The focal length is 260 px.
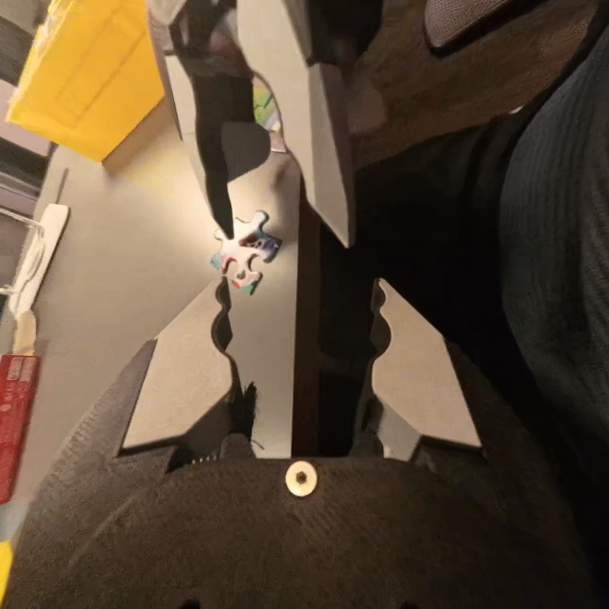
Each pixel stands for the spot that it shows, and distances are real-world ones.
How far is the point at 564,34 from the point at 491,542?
1.242 metres

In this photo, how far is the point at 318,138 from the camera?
3.77 inches

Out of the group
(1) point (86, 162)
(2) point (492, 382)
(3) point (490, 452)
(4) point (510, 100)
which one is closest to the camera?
(3) point (490, 452)

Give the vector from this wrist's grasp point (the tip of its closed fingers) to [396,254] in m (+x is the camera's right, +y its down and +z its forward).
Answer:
(0.075, -0.025, 0.054)

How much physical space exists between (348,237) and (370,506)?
3.79 inches

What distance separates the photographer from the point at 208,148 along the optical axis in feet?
0.503

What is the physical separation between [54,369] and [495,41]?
138.0 cm

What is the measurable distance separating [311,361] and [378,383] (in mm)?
90

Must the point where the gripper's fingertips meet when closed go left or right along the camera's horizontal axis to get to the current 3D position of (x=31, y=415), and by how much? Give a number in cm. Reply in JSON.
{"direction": "left", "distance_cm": 36.4}

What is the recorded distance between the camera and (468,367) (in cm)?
8.0

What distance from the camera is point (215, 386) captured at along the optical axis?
0.073m

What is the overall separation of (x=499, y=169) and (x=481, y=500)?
216 mm

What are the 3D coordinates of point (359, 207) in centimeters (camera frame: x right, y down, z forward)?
(5.3, -9.3, 24.4)

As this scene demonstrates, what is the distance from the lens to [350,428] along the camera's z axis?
0.154m

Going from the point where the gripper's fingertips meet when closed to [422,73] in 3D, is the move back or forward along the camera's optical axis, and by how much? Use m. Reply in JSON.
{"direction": "forward", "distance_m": 0.759}

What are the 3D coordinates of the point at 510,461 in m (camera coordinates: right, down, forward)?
(0.046, 0.035, 0.057)

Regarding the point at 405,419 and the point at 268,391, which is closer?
the point at 405,419

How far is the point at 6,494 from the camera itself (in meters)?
0.314

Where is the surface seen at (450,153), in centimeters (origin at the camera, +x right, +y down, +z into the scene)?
(12.4, -12.8, 21.7)

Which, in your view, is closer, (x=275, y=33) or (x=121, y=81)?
(x=275, y=33)

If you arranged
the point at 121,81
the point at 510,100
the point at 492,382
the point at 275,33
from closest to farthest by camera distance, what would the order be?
the point at 275,33
the point at 492,382
the point at 121,81
the point at 510,100

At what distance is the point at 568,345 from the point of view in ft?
0.361

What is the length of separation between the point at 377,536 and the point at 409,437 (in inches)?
0.99

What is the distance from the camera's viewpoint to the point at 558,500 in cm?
5.1

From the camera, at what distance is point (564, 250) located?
10.9 centimetres

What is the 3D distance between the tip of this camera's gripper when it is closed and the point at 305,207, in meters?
0.060

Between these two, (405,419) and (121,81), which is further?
(121,81)
